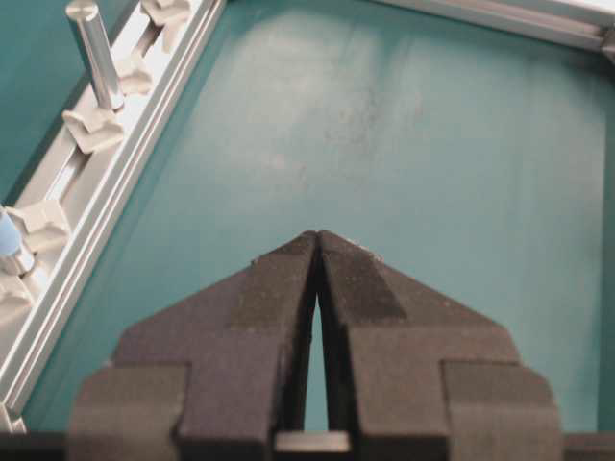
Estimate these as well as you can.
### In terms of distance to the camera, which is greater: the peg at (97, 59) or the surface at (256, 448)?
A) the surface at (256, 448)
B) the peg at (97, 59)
B

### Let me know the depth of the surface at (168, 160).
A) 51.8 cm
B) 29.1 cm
B

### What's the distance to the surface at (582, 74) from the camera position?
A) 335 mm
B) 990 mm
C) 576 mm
A

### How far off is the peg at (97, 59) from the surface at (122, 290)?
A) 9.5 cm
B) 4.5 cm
A

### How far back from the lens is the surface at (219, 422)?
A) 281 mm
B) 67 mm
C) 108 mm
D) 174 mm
B

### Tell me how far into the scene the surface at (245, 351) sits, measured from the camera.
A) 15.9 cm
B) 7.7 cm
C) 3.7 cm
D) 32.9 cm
B

